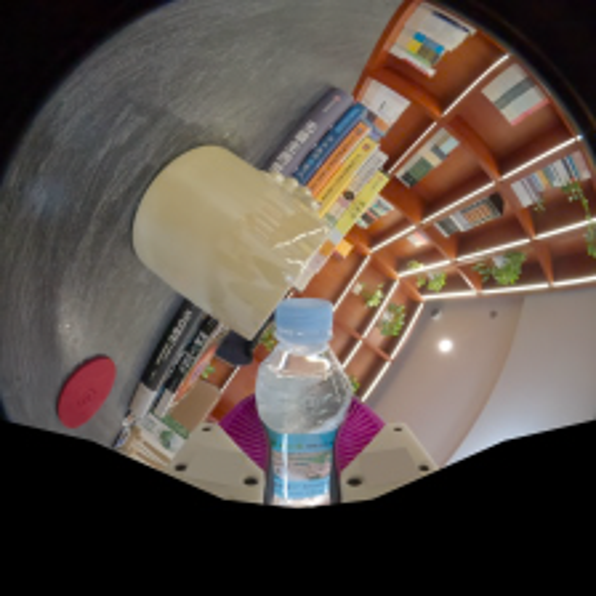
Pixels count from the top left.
From where the picture was taken, pixel [333, 166] is about 9 in away.
Measured point to point, pixel [325, 211] and the pale yellow translucent cup at [227, 235] are 8 in apart.
From the lens, the pale yellow translucent cup at [227, 235] is about 4 in away.
Straight-line distance, pixel [333, 166] to pixel [469, 328]: 88 in.
The distance of pixel [214, 198] from pixel [323, 291] is about 95 in.
Pixel [469, 328] lies at roughly 69 in from the camera.
